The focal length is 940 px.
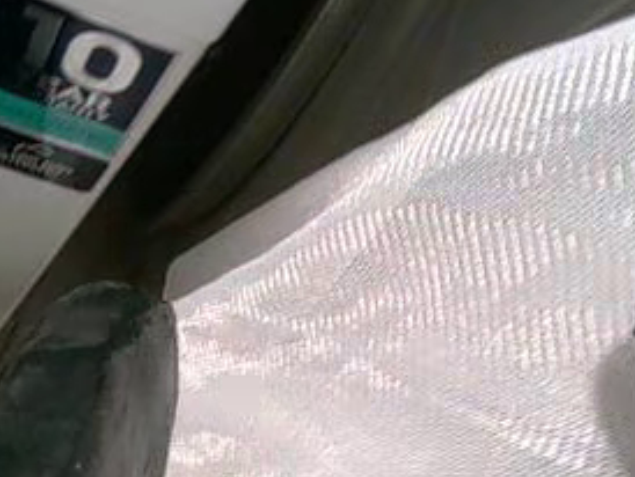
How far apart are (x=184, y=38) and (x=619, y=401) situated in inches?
6.36

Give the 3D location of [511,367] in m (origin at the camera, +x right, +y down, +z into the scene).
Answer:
(0.028, 0.019, 0.133)

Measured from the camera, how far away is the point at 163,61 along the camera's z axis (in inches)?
9.89

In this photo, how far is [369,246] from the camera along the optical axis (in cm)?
16.2

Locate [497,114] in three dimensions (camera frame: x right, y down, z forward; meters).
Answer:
(0.028, -0.019, 0.146)

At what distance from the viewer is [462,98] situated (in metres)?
0.154

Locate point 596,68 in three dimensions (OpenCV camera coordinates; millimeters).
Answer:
(40, -24, 134)

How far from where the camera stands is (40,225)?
35.0 cm

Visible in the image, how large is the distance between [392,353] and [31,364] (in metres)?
0.091

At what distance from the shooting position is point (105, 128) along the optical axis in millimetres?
283

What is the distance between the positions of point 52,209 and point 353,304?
0.202 metres

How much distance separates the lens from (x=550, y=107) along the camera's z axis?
139 millimetres

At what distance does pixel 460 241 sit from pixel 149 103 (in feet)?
0.485

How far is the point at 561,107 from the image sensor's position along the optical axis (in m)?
0.137

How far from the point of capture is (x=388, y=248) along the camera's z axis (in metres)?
0.158

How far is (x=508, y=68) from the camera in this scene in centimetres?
14.7
